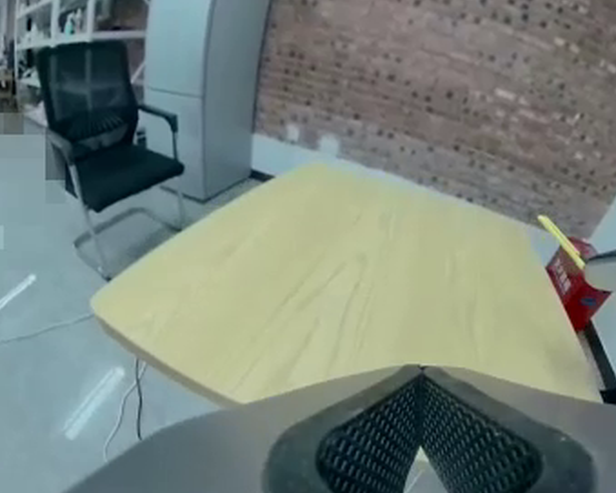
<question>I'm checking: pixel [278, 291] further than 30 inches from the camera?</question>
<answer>nope</answer>
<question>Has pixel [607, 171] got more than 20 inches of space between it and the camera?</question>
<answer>yep</answer>
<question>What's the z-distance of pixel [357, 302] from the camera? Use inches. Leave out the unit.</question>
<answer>12.6</answer>
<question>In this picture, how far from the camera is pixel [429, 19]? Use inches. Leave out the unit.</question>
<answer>45.3</answer>
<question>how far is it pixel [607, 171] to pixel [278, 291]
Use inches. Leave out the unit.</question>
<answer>77.9</answer>
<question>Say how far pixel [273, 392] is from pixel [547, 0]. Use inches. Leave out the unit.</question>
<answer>76.7</answer>
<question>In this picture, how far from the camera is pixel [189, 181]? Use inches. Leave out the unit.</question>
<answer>71.2</answer>
